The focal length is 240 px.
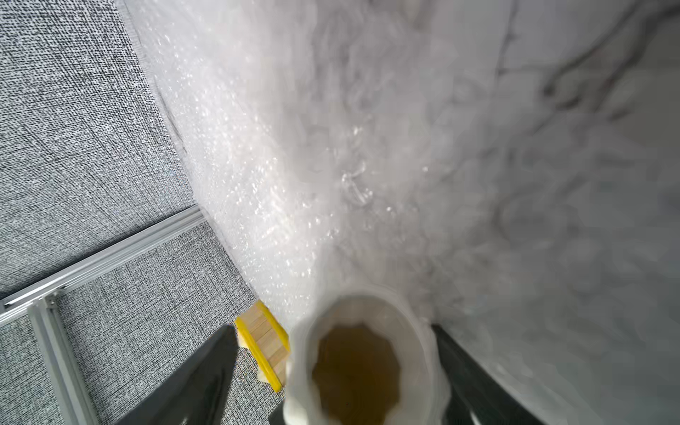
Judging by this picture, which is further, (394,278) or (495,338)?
(394,278)

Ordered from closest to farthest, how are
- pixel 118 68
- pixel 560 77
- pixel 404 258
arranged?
1. pixel 560 77
2. pixel 404 258
3. pixel 118 68

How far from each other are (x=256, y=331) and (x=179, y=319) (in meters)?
0.288

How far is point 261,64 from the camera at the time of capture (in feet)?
0.355

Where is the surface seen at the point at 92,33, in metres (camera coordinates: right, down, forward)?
(-0.325, -0.221, 0.321)

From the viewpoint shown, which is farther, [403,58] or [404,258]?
[404,258]

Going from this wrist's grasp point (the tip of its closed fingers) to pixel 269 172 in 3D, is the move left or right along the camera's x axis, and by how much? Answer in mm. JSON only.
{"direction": "left", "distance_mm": 43}

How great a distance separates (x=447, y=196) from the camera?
67 mm

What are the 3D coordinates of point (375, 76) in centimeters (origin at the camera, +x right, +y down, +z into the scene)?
(1.2, -3.5, 6.7)

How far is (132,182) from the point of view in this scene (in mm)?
534

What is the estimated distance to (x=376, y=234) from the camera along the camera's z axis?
0.101 meters

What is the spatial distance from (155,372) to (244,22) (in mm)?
704

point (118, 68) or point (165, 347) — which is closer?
point (118, 68)

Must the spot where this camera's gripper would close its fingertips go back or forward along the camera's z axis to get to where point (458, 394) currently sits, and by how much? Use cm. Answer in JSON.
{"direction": "back", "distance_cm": 1.9}

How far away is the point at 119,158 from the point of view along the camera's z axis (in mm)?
478

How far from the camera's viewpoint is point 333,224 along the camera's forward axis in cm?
12.6

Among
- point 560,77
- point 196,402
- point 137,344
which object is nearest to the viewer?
point 560,77

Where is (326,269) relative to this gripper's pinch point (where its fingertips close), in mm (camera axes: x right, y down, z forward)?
(-5, -12, 66)

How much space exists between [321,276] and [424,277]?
0.096 meters

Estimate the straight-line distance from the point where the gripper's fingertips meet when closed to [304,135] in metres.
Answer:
0.084

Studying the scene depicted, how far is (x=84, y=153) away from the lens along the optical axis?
43.3cm

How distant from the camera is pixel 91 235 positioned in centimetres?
56.7

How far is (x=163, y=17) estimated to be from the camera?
0.595ft

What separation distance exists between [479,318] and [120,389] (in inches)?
29.20

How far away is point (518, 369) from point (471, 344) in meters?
0.014

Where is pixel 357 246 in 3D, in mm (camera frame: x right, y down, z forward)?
(12, 18, 117)

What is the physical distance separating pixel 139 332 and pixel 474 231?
2.476ft
